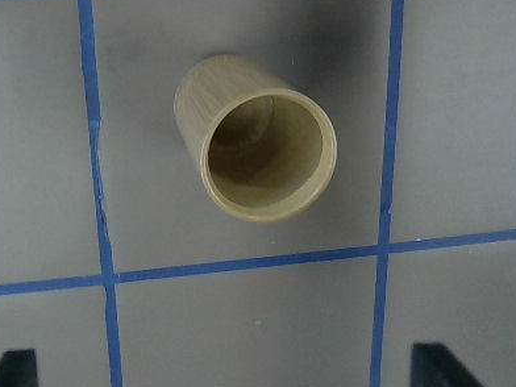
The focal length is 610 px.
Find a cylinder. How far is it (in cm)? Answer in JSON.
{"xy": [261, 144], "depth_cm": 46.6}
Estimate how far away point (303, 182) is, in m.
0.38
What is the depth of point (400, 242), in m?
0.53
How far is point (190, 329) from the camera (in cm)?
53.3
